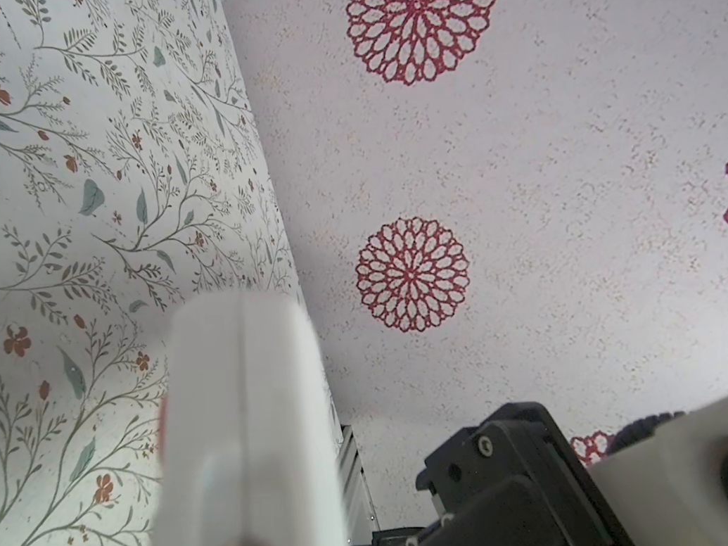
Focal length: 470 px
Could you figure out which of the spot at pixel column 491, row 73 and the spot at pixel column 8, row 302 is farther away?
Answer:
The more distant is the spot at pixel column 491, row 73.
How far is the spot at pixel column 491, row 73 away from the spot at pixel column 669, row 517?
Answer:
About 69.2 centimeters, straight-line.
Tell me the distance between the camera and the spot at pixel column 12, row 89.
Answer:
Close to 25.4 centimeters.
The spot at pixel column 427, row 407 is how far from the camera?
Answer:
It's roughly 80.8 centimeters from the lens.
How far is the spot at pixel column 135, row 53 from me, looking through this camera?
Answer:
Somewhere near 41.7 centimeters.
How far apart are the spot at pixel column 12, row 89 and the spot at pixel column 8, row 302 in real space, point to point?
Answer:
Looks like 13.1 centimeters.
Give the depth of the spot at pixel column 669, row 517 relative to the camera.
Answer:
14.8 centimeters or so.
What's the straight distance from the spot at pixel column 135, row 53 over to the spot at pixel column 364, row 84?
Answer:
Around 42.2 centimeters, point to point.
